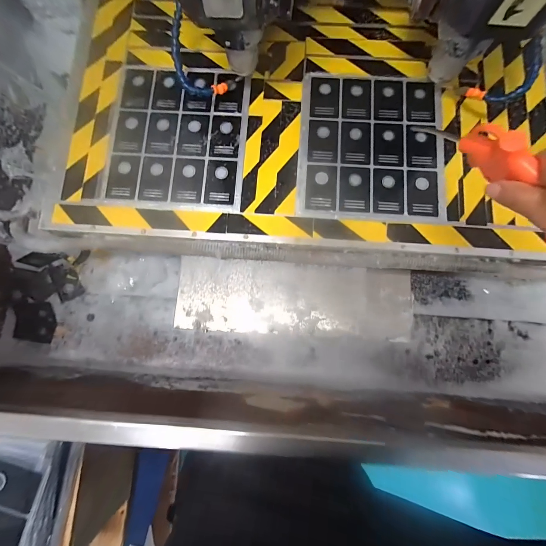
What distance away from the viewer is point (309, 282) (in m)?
0.56

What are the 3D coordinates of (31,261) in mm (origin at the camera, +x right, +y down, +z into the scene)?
(-610, -29, 693)

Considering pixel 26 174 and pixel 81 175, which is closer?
pixel 81 175

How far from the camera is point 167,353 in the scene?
67.5cm

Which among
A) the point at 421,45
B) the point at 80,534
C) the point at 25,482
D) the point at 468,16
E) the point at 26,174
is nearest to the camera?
the point at 468,16

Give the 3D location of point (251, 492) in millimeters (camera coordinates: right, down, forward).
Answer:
(-30, 315, 394)

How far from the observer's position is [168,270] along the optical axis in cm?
70.8

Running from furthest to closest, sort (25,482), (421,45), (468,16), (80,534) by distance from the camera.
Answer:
(421,45) → (80,534) → (25,482) → (468,16)

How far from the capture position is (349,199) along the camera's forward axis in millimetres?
526

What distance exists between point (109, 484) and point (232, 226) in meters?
0.61

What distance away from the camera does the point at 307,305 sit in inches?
21.91

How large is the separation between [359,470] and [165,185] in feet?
1.93

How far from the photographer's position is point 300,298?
0.56 m

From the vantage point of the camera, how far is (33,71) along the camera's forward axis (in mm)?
703

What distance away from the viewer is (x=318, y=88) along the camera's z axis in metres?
0.57

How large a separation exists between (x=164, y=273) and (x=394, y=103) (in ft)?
2.13

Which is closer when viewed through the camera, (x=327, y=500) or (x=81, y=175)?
(x=327, y=500)

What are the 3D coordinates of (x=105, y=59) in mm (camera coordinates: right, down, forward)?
(-352, -448, 577)

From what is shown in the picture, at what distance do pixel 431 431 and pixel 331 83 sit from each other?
680 mm

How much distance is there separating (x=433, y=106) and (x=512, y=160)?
40.8cm

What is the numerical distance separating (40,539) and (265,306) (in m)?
0.52

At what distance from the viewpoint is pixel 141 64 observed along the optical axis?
1.898 feet

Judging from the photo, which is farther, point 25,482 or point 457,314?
point 457,314
